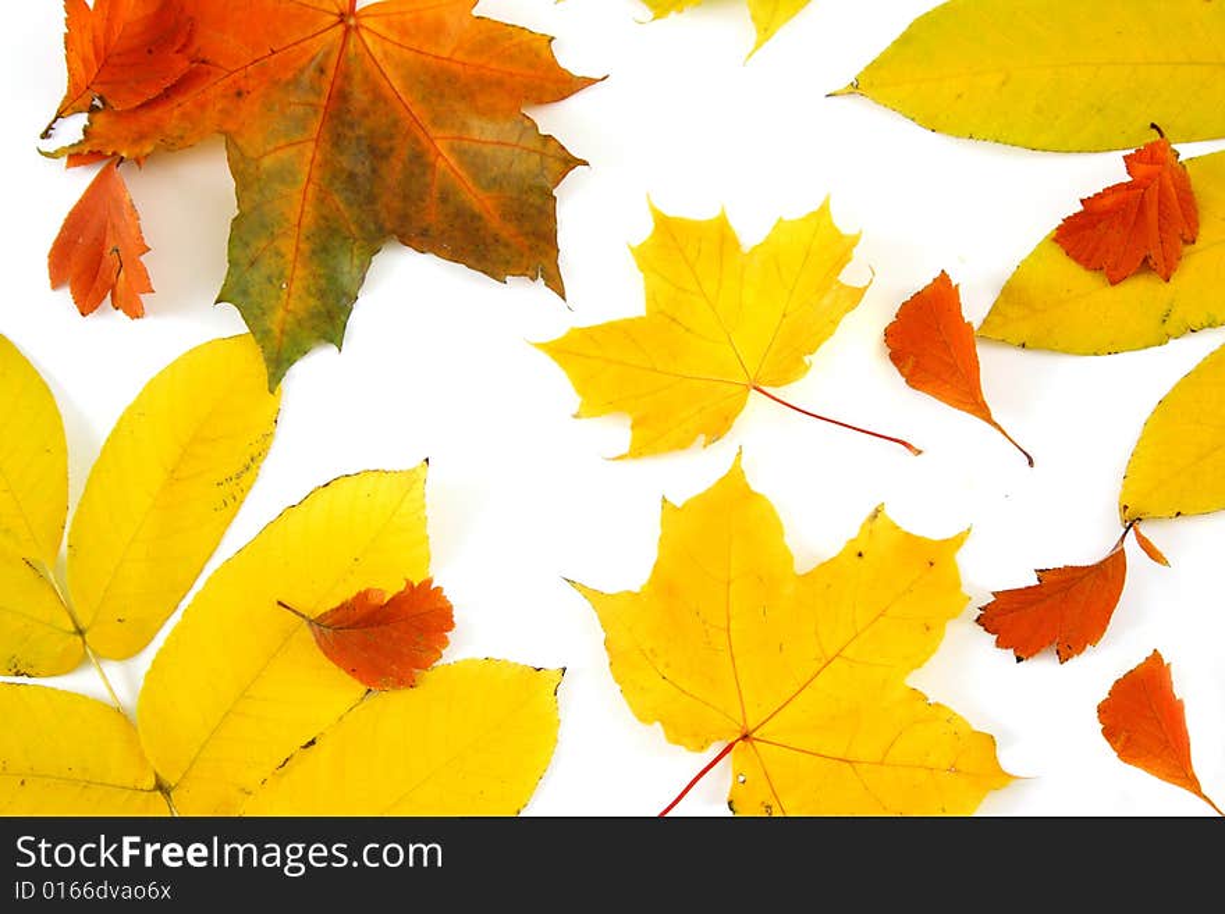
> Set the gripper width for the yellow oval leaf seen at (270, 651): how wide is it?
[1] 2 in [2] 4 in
[1]
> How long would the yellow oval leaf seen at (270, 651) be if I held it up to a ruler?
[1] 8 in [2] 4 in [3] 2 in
[2]
